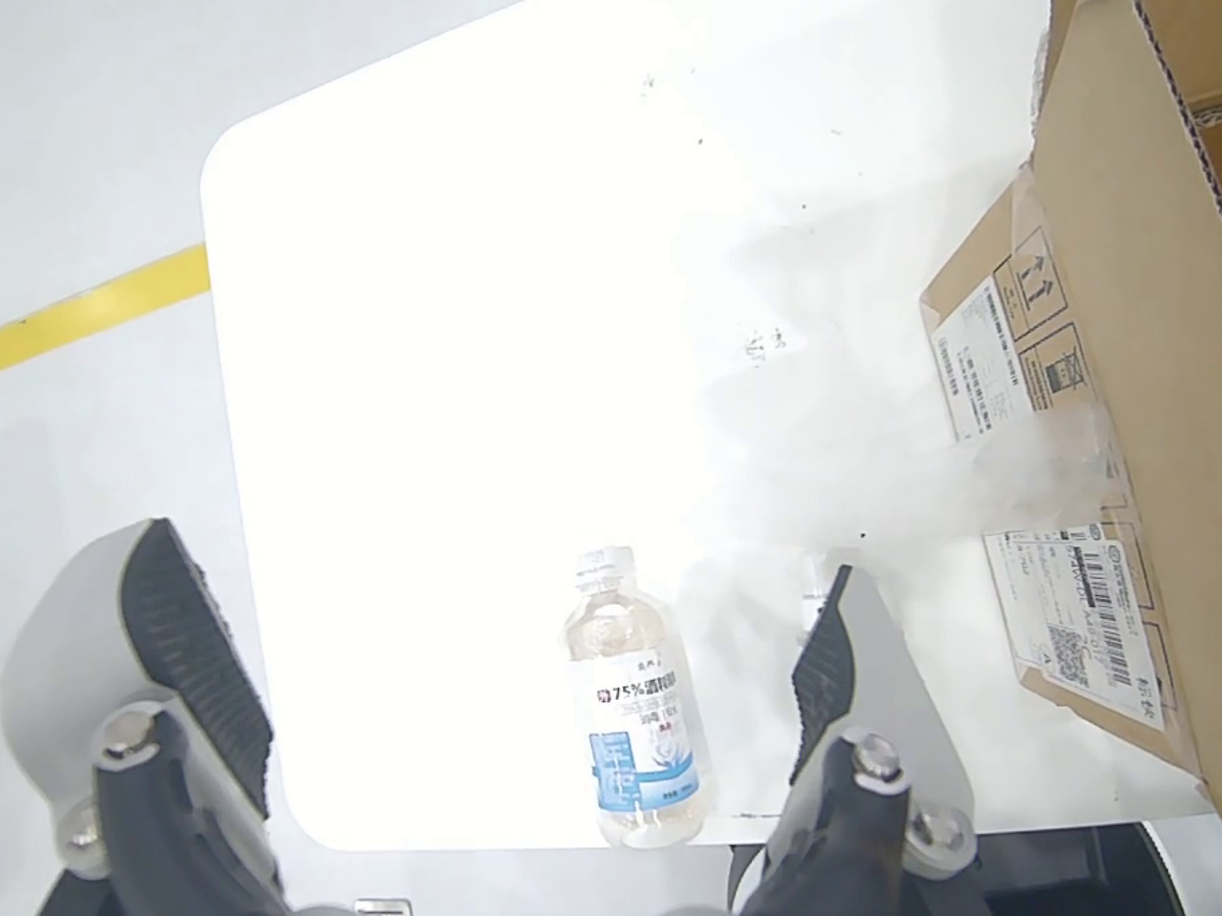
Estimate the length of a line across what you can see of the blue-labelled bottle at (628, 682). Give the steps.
Physical span ≈ 18.0 cm
Edge pixels: (598, 548), (667, 847)
Span in pixels = √((667 - 598)² + (847 - 548)²) = 307 px
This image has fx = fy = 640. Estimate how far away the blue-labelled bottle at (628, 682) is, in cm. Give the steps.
Depth = focal length · physical span / span in pixels = 640 · 18.0 / 307 = 37.5 cm
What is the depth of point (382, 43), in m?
1.157
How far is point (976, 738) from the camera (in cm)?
37.0
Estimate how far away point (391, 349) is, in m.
0.476
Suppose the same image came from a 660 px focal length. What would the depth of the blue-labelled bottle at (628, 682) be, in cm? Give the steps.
Depth = focal length · physical span / span in pixels = 660 · 18.0 / 307 = 38.7 cm
